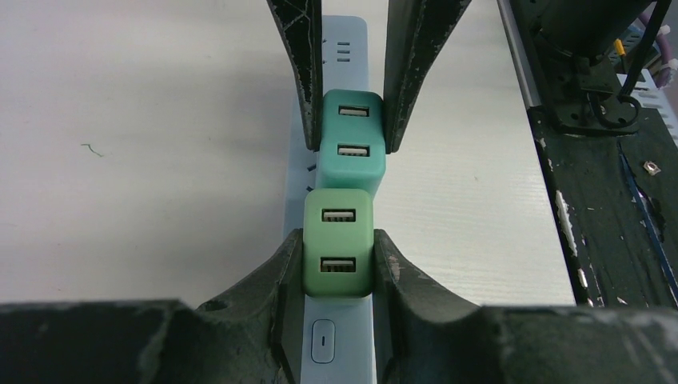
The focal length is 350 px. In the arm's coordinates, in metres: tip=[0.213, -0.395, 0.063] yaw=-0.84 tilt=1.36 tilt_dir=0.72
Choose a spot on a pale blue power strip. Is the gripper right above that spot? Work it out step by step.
Pale blue power strip: pixel (347, 351)
Spot straight below the gripper: (340, 236)
Offset right in the picture ≈ 0.005 m
Offset up in the picture ≈ -0.044 m
Picture right, in the arm's axes = (cos(yaw), sin(yaw)) = (cos(-0.84), sin(-0.84)) = (0.667, -0.745)
Picture up, in the arm's axes = (-sin(yaw), cos(yaw)) = (0.745, 0.667)
Move = offset right × picture right + offset up × picture up = 0.005 × (0.667, -0.745) + (-0.044) × (0.745, 0.667) = (-0.029, -0.033) m
New position = tip + move = (0.213, -0.395) + (-0.029, -0.033) = (0.184, -0.428) m
Length of the move = √((-0.029)² + (-0.033)²) = 0.044 m
Lined up (within 0.02 m)? 0.044 ≥ 0.02, so no
